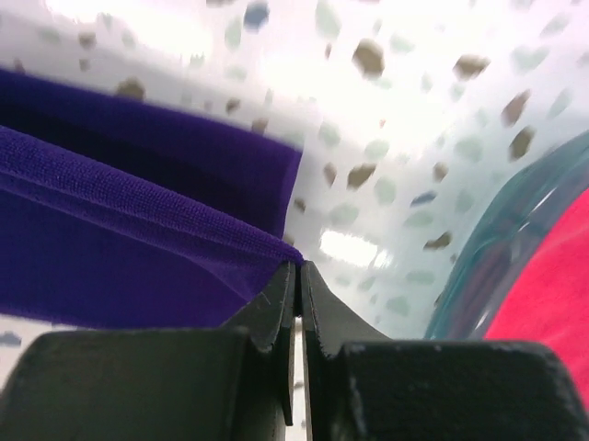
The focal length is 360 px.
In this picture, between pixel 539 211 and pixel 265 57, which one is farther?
pixel 265 57

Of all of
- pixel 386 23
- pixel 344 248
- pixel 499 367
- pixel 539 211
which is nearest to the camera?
pixel 499 367

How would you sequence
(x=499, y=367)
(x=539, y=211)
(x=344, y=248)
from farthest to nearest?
(x=344, y=248), (x=539, y=211), (x=499, y=367)

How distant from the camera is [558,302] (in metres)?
0.253

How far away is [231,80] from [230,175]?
2.29 inches

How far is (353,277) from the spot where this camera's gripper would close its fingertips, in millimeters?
118

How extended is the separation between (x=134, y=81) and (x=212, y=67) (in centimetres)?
4.8

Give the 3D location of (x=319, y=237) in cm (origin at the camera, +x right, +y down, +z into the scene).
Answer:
(1.2, 0.8, 25.0)

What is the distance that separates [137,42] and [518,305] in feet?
0.982

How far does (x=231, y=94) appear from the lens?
222 millimetres

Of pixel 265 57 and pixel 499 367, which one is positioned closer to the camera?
pixel 499 367

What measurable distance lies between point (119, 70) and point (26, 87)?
5.8 centimetres

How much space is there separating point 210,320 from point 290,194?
0.098 m

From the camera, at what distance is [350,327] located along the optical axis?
0.267ft

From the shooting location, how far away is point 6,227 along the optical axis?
22.8 centimetres

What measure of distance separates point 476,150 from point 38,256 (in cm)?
29.5

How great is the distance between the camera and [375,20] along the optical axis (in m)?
0.211

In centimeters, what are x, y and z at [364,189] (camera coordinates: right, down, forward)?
(4.2, -2.4, 24.1)

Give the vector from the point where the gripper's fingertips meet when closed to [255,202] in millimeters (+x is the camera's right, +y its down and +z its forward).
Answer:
(-28, -33, 84)

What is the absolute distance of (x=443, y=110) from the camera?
226mm

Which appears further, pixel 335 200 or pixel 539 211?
pixel 335 200

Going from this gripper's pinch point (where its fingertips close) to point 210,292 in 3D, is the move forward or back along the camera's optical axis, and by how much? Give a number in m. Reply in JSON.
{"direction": "forward", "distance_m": 0.083}

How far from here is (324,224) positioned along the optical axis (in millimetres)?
247

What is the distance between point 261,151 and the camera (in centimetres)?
23.0

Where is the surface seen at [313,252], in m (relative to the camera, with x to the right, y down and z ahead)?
(0.008, 0.018, 0.253)

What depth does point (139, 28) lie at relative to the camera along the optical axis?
8.29 inches

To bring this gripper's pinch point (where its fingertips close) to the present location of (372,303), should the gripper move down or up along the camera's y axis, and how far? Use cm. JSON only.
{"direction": "down", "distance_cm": 3.9}
